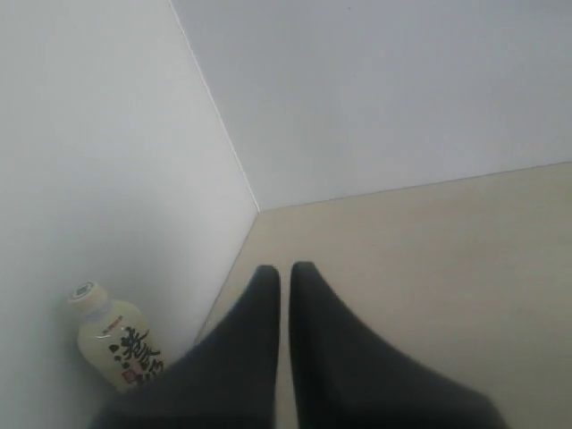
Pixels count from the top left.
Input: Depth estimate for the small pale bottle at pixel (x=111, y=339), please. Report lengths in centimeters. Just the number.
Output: 42.5
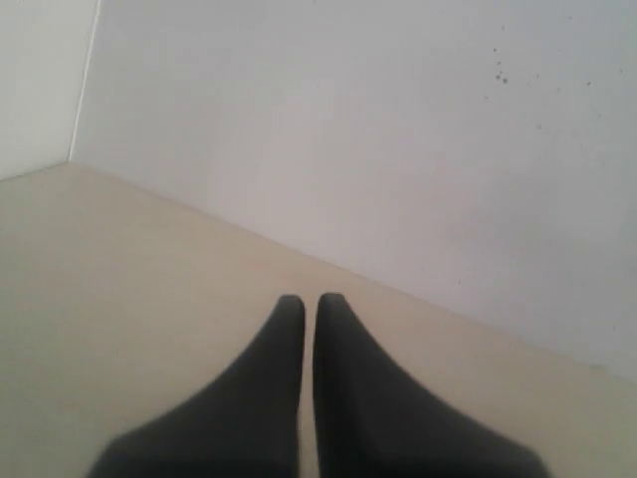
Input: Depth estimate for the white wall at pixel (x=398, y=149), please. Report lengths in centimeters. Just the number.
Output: 64.8
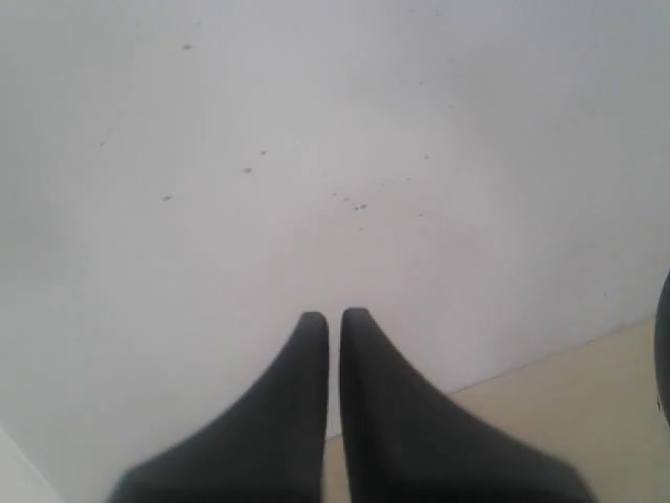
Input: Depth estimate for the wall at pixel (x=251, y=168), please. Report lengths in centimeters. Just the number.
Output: 58.2
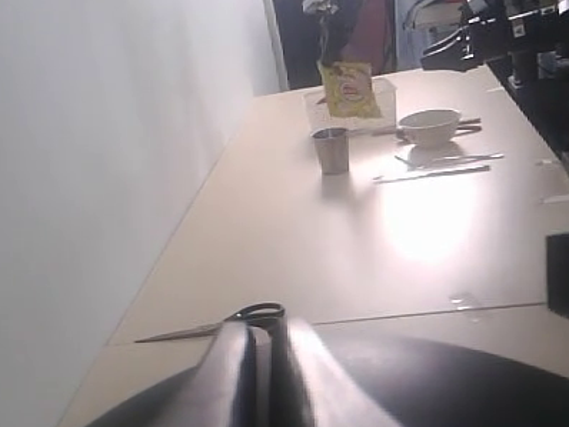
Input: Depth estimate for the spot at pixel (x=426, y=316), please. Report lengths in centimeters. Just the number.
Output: 79.7
